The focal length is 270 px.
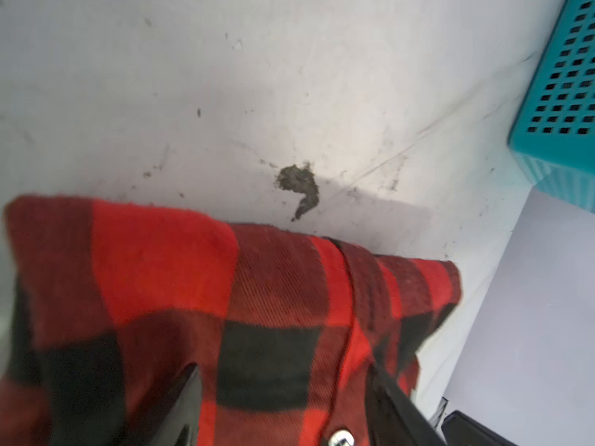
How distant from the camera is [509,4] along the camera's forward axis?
0.725ft

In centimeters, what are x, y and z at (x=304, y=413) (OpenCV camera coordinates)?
(0.3, 7.3, 11.0)

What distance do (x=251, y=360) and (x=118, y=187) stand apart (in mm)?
70

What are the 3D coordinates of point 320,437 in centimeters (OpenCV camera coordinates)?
(1.0, 8.7, 11.7)

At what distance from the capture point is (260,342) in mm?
93

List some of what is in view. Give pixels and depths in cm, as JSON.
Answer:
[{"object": "teal basket", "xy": [594, 93], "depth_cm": 26.6}, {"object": "red-and-black shirt", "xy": [165, 280], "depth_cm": 7.5}]

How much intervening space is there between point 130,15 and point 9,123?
0.134ft

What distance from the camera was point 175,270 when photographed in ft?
0.25

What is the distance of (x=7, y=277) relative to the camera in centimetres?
7.4

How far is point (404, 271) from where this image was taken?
151 millimetres

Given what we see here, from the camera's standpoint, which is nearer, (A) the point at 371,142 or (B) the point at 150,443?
(B) the point at 150,443

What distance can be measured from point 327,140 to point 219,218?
0.07 metres

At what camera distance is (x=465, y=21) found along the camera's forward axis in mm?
188

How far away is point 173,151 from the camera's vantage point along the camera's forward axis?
0.303ft

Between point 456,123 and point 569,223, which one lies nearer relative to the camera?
point 456,123

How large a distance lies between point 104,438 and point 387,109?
17.9 cm

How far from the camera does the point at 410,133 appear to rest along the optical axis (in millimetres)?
186

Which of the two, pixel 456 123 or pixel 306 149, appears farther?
pixel 456 123
